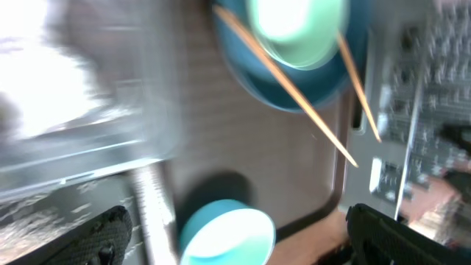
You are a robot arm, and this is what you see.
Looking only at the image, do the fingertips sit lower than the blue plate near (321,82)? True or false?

True.

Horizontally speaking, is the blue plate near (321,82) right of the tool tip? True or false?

True.

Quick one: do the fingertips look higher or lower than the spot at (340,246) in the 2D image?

Higher.

